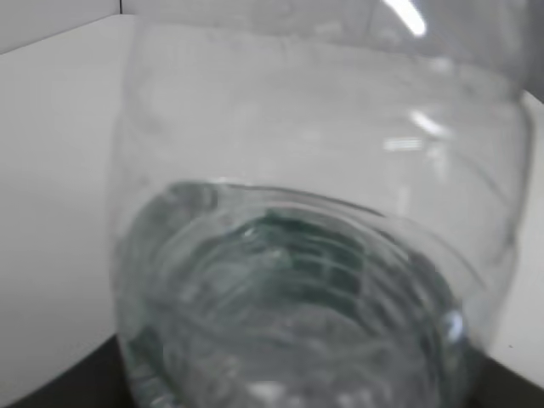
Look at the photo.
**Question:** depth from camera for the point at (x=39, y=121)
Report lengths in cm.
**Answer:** ~30.3 cm

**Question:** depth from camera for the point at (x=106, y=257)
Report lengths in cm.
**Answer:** ~19.0 cm

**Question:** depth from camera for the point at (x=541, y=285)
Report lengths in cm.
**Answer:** ~20.7 cm

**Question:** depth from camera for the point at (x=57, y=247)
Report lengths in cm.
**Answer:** ~19.1 cm

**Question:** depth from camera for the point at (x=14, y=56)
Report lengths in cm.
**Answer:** ~41.6 cm

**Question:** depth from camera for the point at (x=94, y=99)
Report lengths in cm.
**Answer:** ~35.1 cm

